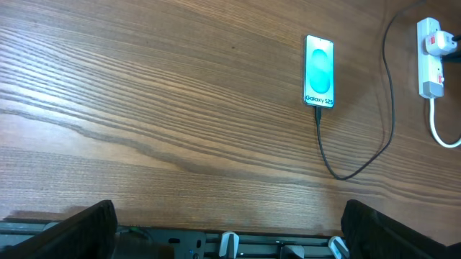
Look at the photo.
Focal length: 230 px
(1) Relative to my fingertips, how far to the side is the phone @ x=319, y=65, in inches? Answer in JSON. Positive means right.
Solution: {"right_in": 6.9}
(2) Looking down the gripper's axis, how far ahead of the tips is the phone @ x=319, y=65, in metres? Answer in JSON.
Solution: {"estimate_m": 0.405}
